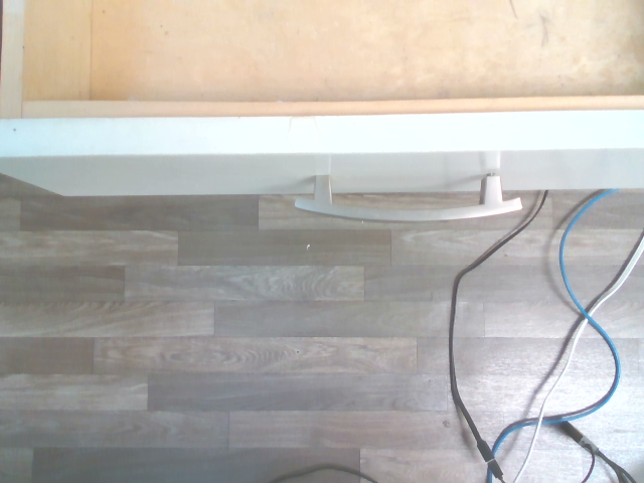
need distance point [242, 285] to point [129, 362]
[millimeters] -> About 250 mm apart.
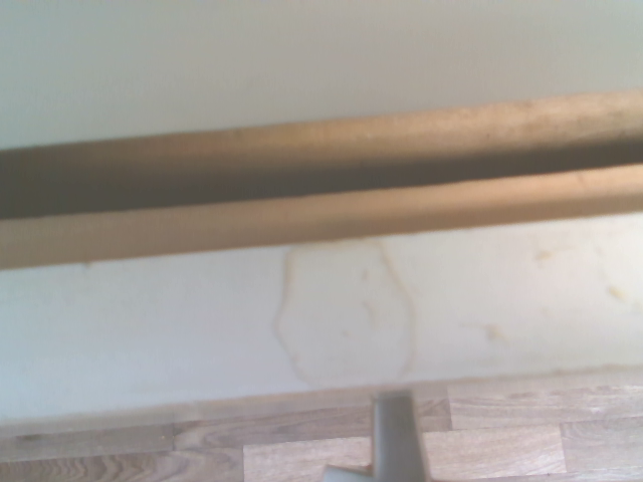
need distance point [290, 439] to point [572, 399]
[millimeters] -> About 399 mm apart.
